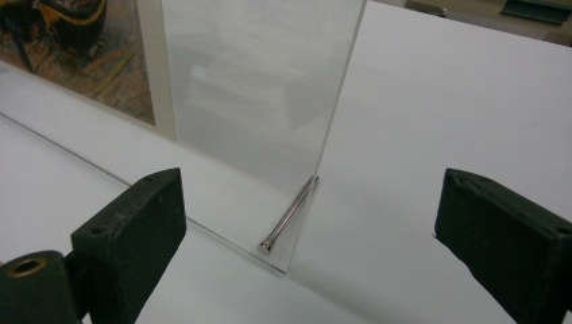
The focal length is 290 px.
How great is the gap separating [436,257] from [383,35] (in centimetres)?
28.9

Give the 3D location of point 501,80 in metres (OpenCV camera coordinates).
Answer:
(0.227, -0.086, 0.306)

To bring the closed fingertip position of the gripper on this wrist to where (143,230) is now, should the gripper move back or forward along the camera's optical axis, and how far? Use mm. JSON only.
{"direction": "back", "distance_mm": 44}

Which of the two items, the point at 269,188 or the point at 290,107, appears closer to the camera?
the point at 269,188

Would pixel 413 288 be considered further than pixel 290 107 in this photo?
No

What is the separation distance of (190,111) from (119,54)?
4.32 inches

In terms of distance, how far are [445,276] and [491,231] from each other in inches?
4.09

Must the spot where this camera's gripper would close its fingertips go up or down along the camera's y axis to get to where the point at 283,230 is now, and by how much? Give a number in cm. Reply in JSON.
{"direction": "down", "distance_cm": 3.4}

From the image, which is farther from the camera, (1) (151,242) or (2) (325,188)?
(2) (325,188)

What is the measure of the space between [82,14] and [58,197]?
113mm

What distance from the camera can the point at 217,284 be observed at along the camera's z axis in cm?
15.1

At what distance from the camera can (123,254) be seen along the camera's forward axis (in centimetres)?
6.2

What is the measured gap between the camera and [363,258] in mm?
166

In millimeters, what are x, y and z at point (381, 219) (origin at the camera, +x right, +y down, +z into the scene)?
(60, 36, 184)

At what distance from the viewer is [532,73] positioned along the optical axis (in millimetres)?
320

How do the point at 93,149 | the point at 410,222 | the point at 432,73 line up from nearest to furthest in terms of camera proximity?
the point at 410,222
the point at 93,149
the point at 432,73

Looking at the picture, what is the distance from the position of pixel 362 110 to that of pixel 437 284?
5.96 inches

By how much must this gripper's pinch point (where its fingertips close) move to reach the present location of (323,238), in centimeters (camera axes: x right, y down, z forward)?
(1.3, 3.9, 6.0)

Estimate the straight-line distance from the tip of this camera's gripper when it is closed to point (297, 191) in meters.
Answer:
0.083

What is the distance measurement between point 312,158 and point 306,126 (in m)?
0.036

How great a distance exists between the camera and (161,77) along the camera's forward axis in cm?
13.1

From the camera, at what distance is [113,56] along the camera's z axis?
0.450 ft

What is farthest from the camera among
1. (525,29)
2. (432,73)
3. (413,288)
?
(525,29)

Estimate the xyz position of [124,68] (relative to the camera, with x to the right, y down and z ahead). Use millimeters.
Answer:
(-76, -44, 138)

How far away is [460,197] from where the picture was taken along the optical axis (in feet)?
0.278

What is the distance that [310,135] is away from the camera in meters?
0.233

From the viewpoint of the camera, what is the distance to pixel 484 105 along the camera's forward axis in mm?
273
